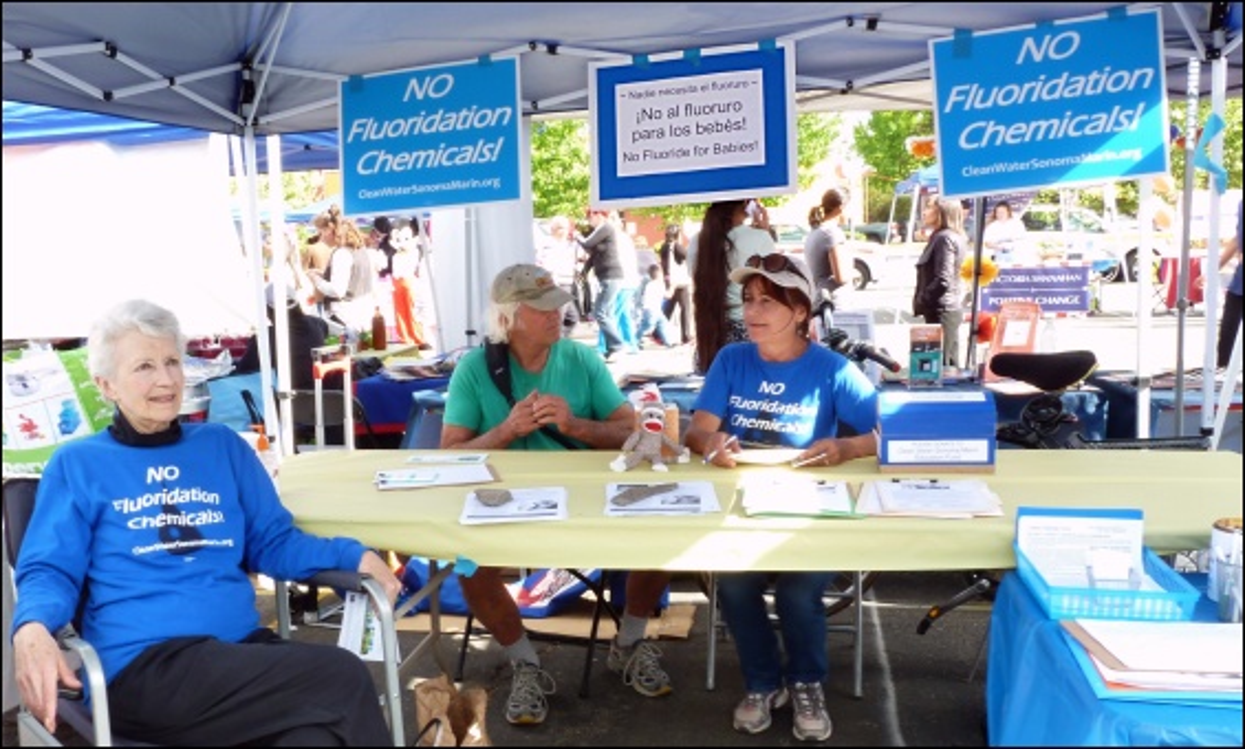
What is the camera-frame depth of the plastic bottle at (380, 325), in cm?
707.0
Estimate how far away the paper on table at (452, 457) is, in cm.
318.4
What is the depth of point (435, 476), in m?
2.928
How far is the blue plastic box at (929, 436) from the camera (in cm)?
282.0
